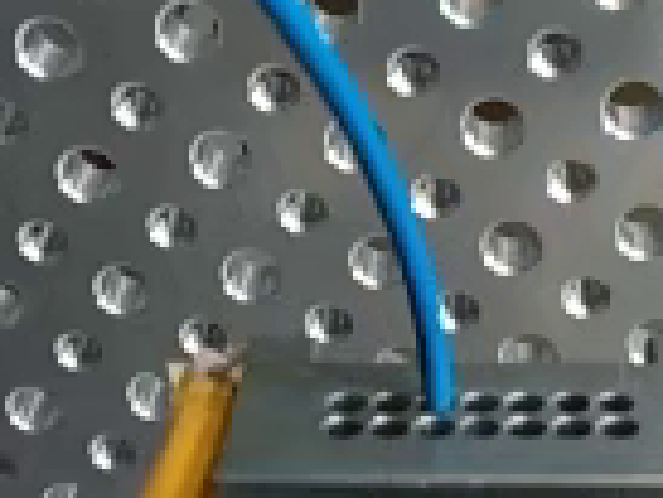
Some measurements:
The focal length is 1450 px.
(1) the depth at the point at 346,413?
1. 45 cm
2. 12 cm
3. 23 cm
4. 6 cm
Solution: 2
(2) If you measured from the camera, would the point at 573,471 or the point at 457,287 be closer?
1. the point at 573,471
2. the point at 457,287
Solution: 1
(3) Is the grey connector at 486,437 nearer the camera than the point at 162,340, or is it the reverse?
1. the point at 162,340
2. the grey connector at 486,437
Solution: 2
